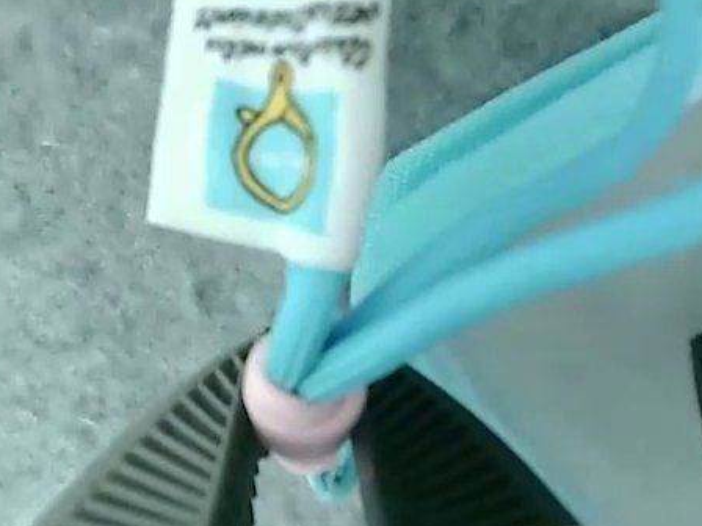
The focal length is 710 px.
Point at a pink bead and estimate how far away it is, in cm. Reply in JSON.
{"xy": [303, 432], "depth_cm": 10.4}
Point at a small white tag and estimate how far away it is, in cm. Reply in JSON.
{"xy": [268, 157], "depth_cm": 8.6}
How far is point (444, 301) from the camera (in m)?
0.10
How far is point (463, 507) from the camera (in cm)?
8.9
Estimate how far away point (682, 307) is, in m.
0.15
